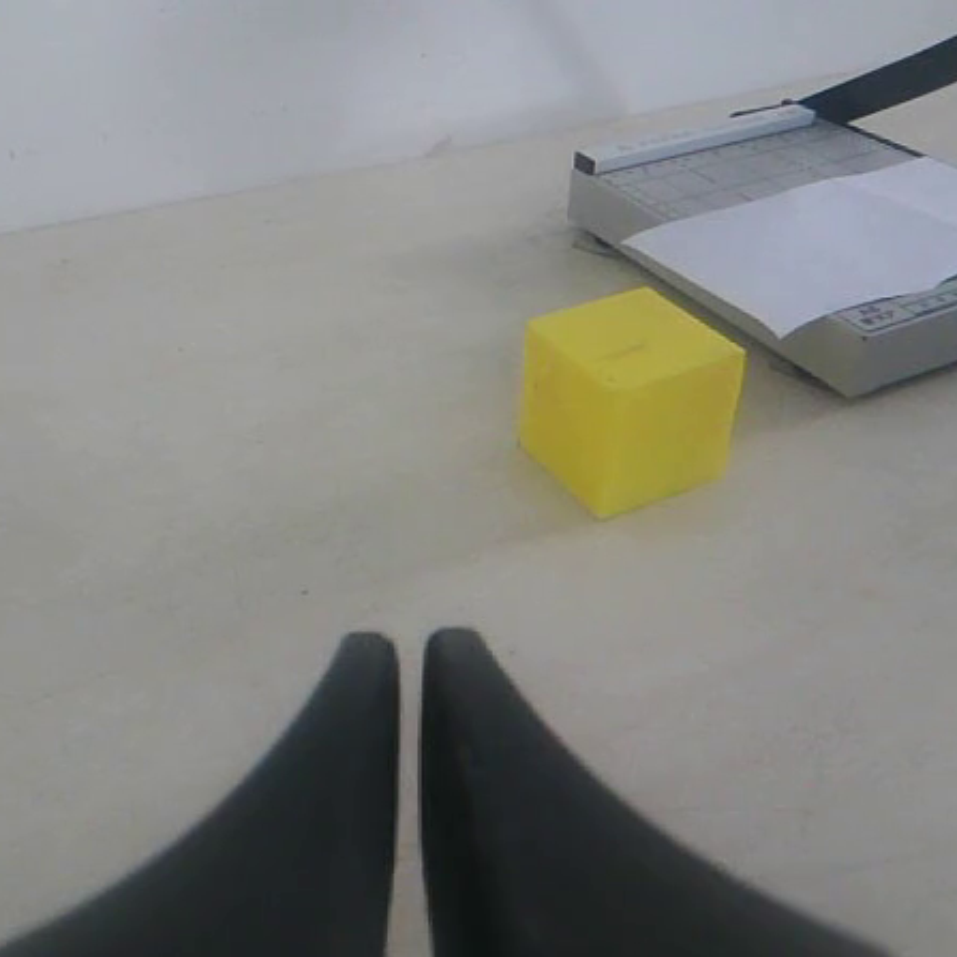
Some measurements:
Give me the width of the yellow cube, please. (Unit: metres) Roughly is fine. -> About 0.09 m.
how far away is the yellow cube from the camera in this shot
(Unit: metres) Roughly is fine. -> About 0.37 m.
